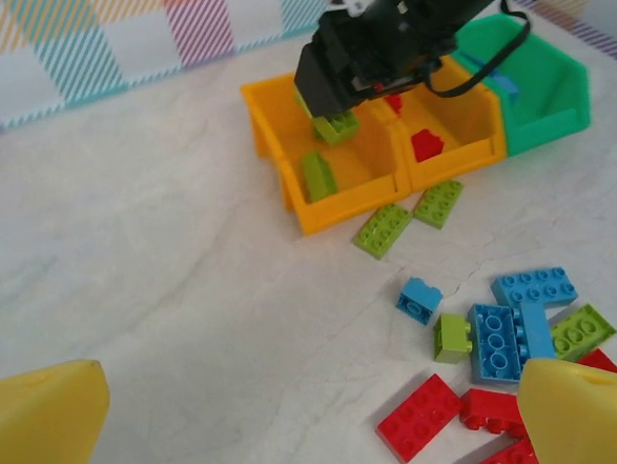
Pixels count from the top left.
Has the red brick at pixel column 428, row 143 got more than 31 cm of space between it and the camera? Answer yes or no.
Answer:
Yes
Does the point at column 48, row 454 lie farther from the camera than the green bin at pixel column 552, row 88? Answer yes or no.
Answer:
No
distance from camera to the point at column 186, row 277? Answer in a sentence.
Answer:
I'd estimate 40.7 cm.
Can you tell me which is farther away, the point at column 388, row 451 or the point at column 609, row 428? Answer in a sentence.
Answer:
My answer is the point at column 388, row 451.
quick check: the point at column 603, row 174 or the point at column 86, row 365 closer to cam? Answer in a sentence.
Answer:
That's the point at column 86, row 365.
Quick check: how far is the point at column 48, row 454 from the green bin at pixel column 552, row 88? Answer in a sentence.
Answer:
I'd say 57.7 cm.
If I drew a straight line from the red brick at pixel column 428, row 143 to the point at column 354, row 80, how long would it be? Tell me briefly.
Answer:
About 19.1 cm, straight-line.
Find the real distance, not the image one, between the point at column 86, row 365 and the point at column 388, row 451. Tell me briefly.
Answer:
Approximately 28.7 cm.
